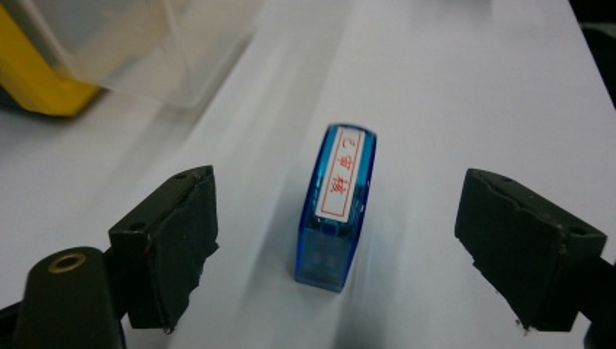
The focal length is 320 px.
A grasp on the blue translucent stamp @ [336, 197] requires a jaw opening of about 0.7 inches.
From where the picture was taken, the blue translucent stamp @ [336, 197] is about 3.9 inches away.
